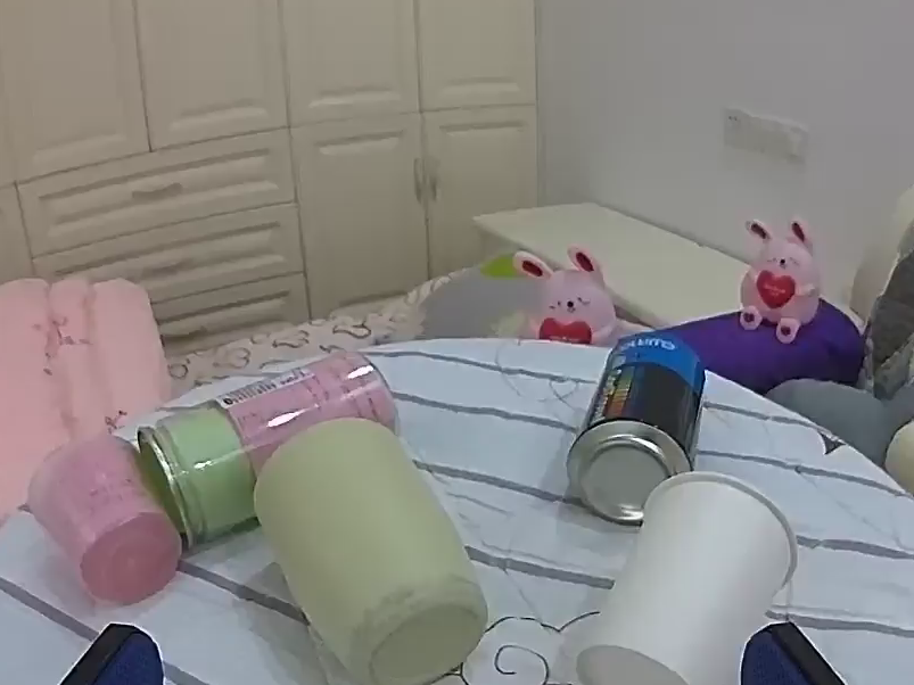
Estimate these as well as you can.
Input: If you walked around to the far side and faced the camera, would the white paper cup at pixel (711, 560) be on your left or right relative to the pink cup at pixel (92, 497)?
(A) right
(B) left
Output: B
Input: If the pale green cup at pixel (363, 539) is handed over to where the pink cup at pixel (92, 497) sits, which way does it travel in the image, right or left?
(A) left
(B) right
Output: A
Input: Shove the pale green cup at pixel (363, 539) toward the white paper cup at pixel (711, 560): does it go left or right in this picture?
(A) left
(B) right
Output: B
